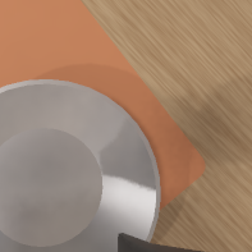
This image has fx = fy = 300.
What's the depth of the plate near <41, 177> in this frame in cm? about 20.8 centimeters
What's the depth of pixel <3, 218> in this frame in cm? about 20.3 centimeters
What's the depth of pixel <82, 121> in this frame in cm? about 20.7 centimeters
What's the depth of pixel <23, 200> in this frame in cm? about 20.6 centimeters
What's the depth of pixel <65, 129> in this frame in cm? about 21.0 centimeters
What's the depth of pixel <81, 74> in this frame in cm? about 21.4 centimeters
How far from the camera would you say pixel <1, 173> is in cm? about 19.9 centimeters
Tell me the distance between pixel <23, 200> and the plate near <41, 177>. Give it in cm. about 2.1 centimeters
